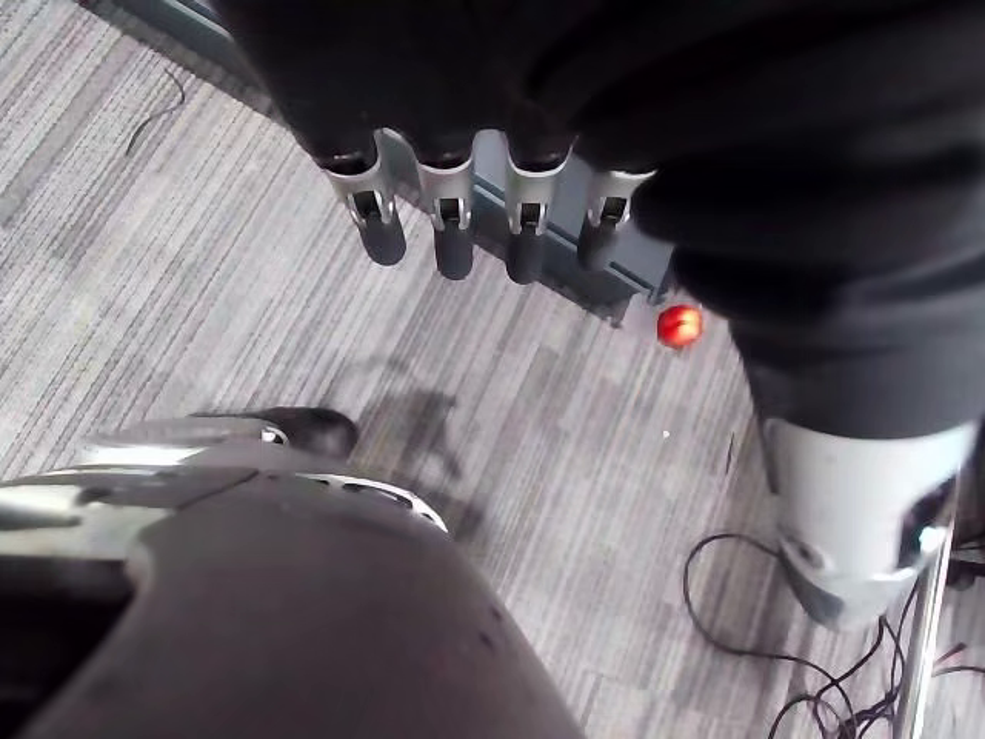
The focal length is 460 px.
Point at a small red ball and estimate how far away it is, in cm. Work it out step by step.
Pixel: (679, 325)
Opposite edges: (679, 304), (679, 348)
Span in pixels = 348 - 304 = 44 px
Physical span ≈ 6.9 cm
Depth = focal length * physical span / span in pixels = 460 * 6.9 / 44 = 72.1 cm
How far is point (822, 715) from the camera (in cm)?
77.6
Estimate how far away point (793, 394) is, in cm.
9.7
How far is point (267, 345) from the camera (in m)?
0.578
